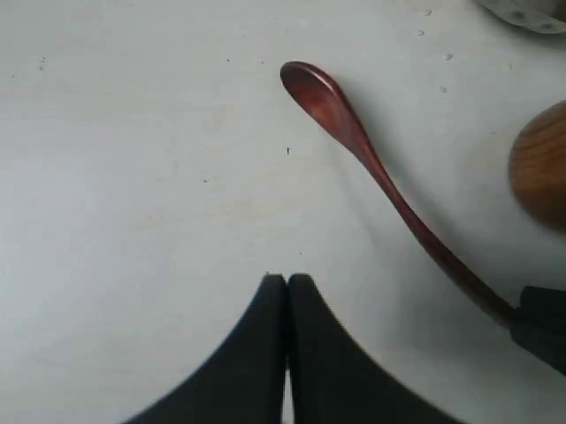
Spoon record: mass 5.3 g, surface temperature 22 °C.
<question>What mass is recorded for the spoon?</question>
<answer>5.3 g</answer>
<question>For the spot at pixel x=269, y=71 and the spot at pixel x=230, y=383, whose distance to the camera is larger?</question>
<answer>the spot at pixel x=269, y=71</answer>
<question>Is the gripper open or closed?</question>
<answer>It looks open.</answer>
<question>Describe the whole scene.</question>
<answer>A dark reddish-brown wooden spoon lies diagonally on a pale, slightly marked surface. A rounded brown wooden object and part of a light-colored round object are cut off at the right side and upper right corner. Black gripper parts show at the bottom and right edges.</answer>
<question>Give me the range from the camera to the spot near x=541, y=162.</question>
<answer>212 mm</answer>
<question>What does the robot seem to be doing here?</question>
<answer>It seems to be picking up or moving an item of kitchenware on a table.</answer>
